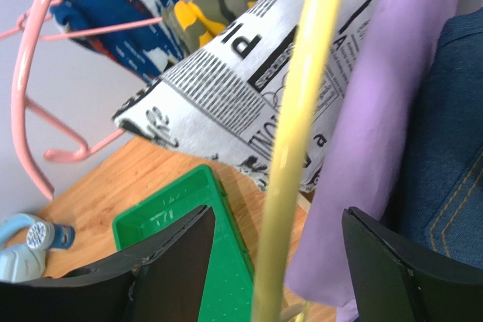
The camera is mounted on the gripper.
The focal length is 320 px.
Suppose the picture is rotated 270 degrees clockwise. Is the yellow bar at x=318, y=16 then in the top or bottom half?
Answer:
top
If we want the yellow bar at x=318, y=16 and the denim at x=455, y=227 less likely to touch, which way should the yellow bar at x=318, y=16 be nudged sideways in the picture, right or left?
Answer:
left
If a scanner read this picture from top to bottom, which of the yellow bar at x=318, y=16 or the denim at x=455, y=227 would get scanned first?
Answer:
the yellow bar
